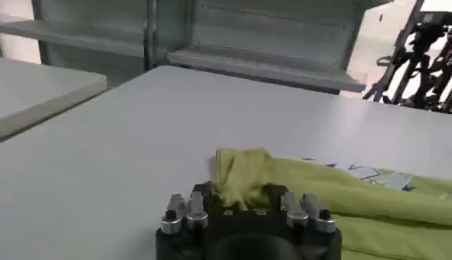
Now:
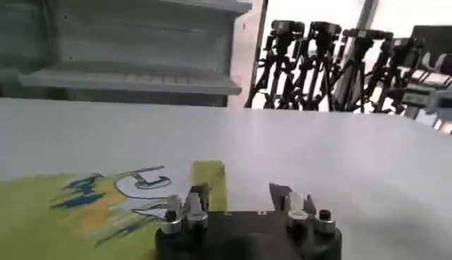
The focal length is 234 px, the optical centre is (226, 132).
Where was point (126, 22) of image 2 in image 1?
[252, 11]
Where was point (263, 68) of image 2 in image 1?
[385, 67]
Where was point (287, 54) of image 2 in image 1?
[427, 52]
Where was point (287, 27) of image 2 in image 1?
[438, 19]
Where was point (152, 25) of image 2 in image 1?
[276, 15]
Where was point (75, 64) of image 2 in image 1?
[203, 47]
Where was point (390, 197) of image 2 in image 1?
out of view
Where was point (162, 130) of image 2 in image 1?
[316, 112]
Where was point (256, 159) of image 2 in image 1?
[432, 157]
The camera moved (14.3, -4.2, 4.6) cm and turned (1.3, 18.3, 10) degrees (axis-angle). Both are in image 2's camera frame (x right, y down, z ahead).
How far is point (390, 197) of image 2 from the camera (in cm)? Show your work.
Match in image 1: out of view, so can't triangulate
Estimated depth ≈ 33.6 cm
